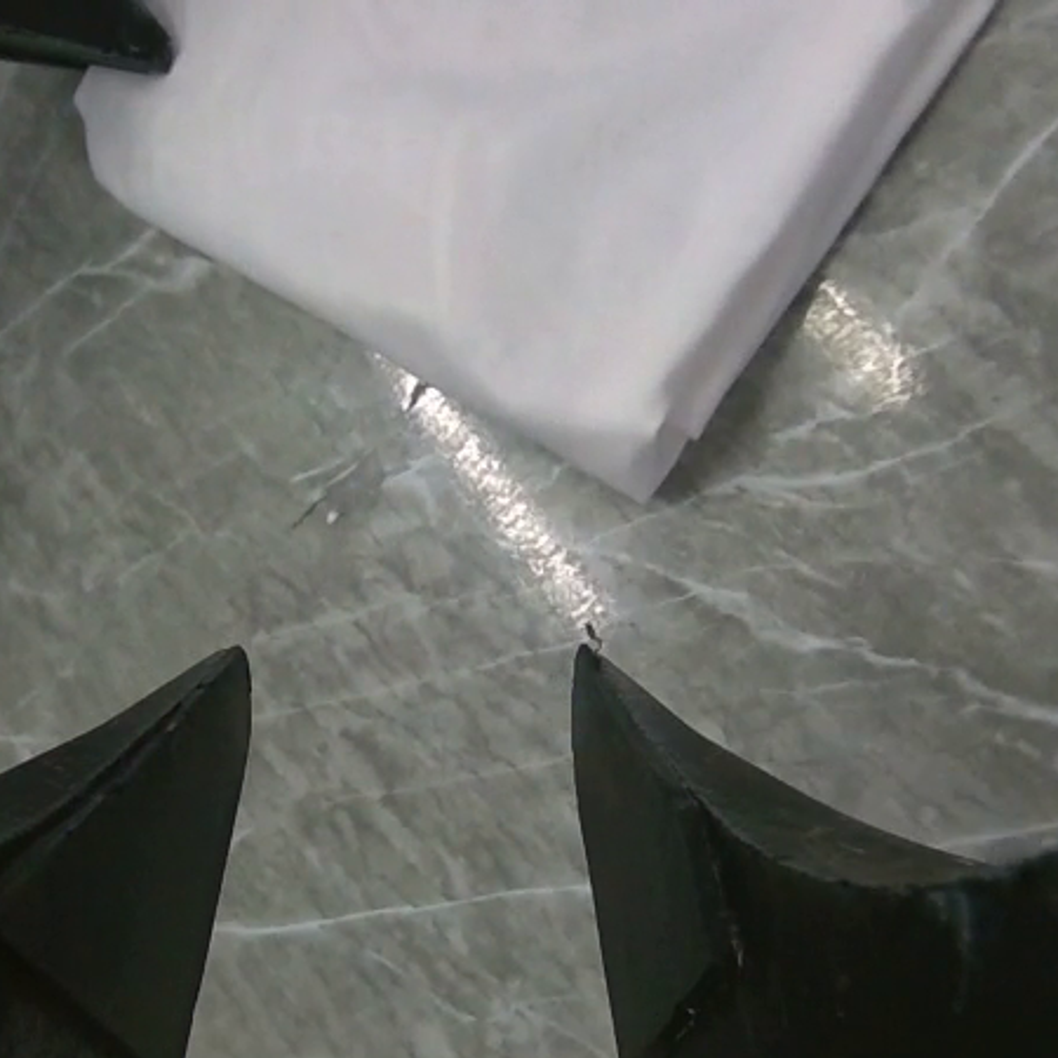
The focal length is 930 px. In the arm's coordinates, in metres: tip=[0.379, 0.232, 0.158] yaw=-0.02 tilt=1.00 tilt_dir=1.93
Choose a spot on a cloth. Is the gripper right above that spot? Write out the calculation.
Cloth: pixel (565, 205)
Where the gripper would land: (667, 629)
Gap right in the image: about -0.018 m
Gap up in the image: about 0.119 m
Image right, in the arm's axes = (cos(yaw), sin(yaw)) = (cos(-0.02), sin(-0.02)) = (1.000, -0.020)
Image up, in the arm's axes = (-sin(yaw), cos(yaw)) = (0.020, 1.000)
Move = gap right * image right + gap up * image up = -0.018 * (1.000, -0.020) + 0.119 * (0.020, 1.000) = (-0.016, 0.119) m
New position = tip + move = (0.379, 0.232) + (-0.016, 0.119) = (0.363, 0.351) m
Distance to move = sqrt((-0.016)^2 + 0.119^2) = 0.120 m
Lined up (within 0.02 m)? 0.120 >= 0.02, so no
